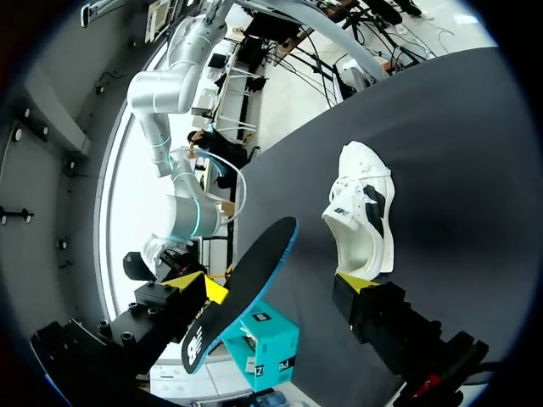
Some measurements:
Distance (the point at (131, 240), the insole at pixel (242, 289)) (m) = 3.406
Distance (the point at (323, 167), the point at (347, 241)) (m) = 0.251
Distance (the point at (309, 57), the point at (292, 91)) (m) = 0.578
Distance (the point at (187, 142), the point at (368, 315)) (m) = 3.672
